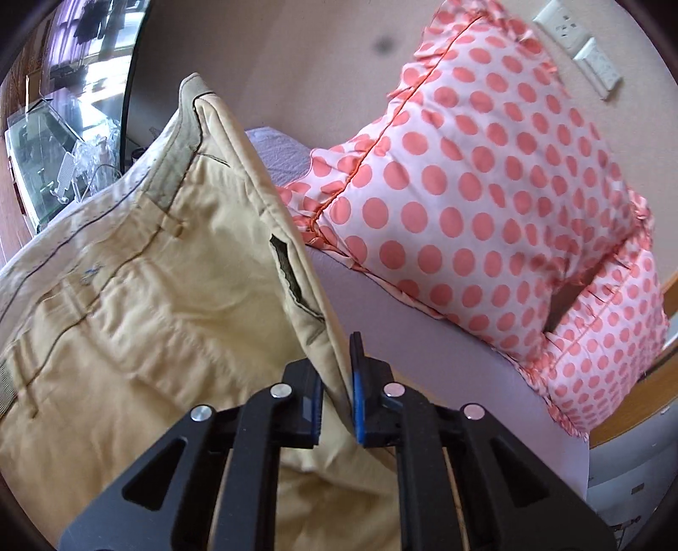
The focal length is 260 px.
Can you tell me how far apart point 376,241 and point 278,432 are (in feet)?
0.69

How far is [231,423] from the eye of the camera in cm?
6.6

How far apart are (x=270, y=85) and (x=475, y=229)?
418 millimetres

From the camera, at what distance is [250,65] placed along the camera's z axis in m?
0.34

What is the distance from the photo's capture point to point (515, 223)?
0.24m

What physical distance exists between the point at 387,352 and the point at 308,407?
0.16 metres

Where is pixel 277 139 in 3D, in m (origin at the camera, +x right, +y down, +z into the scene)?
(-0.094, -0.210, 0.350)

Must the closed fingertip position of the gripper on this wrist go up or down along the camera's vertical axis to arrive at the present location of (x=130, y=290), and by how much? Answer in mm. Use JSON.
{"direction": "up", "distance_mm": 26}

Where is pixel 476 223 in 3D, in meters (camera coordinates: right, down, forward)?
(0.143, -0.056, 0.237)

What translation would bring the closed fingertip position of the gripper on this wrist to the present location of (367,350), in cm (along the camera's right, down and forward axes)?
(2.5, 2.8, 8.5)

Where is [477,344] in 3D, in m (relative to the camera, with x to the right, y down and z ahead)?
(0.187, 0.091, 0.305)

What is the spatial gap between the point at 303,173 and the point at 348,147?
0.230 ft

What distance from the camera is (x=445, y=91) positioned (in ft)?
0.72

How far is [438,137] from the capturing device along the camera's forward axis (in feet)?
0.74

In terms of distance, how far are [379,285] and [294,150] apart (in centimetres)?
23.9

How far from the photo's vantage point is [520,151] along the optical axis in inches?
8.58

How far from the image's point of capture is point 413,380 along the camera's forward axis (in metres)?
0.22

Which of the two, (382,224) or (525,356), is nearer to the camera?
(382,224)

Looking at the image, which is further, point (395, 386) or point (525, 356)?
point (525, 356)

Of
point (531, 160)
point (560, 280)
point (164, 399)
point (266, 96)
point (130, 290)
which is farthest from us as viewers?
point (266, 96)

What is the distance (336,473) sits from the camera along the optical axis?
0.397 feet

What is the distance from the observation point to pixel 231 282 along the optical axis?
170mm

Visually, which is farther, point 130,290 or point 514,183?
point 514,183

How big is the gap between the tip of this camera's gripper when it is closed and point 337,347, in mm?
32

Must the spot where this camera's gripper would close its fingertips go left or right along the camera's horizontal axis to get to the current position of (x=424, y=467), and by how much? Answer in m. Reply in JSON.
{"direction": "right", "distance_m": 0.020}

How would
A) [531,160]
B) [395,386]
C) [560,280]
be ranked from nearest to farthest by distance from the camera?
1. [395,386]
2. [531,160]
3. [560,280]

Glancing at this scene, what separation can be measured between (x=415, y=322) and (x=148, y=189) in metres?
0.28
